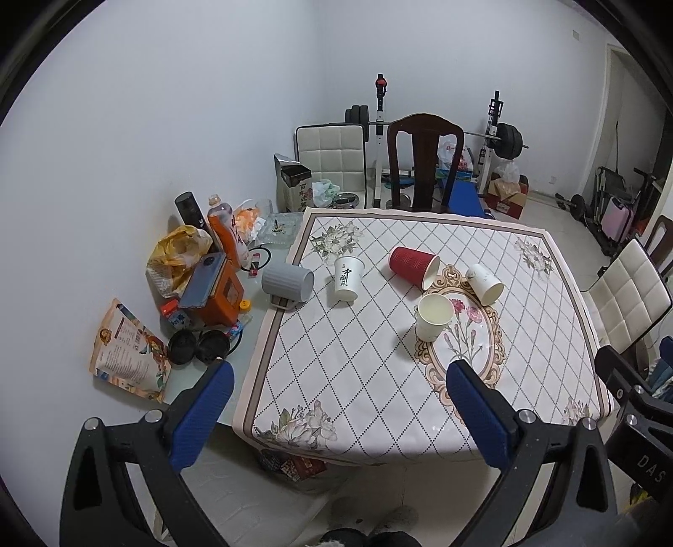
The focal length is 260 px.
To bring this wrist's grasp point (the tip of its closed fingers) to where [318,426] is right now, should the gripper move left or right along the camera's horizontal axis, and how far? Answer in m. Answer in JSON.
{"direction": "left", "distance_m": 0.036}

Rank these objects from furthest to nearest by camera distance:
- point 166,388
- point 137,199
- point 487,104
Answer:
point 487,104, point 166,388, point 137,199

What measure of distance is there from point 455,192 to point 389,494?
205.5 centimetres

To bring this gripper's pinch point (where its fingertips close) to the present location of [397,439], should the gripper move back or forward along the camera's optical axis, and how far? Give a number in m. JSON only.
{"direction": "forward", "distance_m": 0.270}

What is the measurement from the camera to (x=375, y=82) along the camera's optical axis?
1595 mm

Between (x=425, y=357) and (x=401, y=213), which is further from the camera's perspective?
(x=401, y=213)

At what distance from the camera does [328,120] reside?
2.054 metres

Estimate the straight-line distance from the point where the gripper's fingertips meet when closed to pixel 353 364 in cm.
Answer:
40.4

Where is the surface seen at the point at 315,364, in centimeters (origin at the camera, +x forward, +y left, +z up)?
(51.8, 4.6, -16.7)

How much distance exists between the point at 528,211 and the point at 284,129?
2480mm

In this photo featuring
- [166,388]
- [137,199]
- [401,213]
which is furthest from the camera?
[401,213]

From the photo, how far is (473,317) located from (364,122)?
1.844 metres

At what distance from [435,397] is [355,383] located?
0.162 metres

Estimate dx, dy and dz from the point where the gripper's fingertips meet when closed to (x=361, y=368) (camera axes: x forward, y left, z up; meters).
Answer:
(0.373, -0.047, -0.137)

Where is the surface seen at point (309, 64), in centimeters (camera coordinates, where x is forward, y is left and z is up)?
(133.8, 20.4, 156.4)

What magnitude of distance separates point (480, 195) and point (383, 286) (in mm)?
2159

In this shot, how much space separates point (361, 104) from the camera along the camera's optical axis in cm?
190.2

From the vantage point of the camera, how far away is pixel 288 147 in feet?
4.278

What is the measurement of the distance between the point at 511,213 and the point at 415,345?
2.249 m

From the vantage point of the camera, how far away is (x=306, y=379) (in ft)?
1.626

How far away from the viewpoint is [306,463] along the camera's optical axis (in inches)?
24.04

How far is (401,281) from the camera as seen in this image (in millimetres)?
644

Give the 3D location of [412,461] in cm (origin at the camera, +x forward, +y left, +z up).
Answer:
(39.7, -14.4, -34.3)

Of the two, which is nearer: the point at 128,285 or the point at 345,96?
the point at 128,285

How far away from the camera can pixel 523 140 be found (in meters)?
1.827

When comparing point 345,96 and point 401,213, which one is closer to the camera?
point 401,213

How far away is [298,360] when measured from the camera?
52.5cm
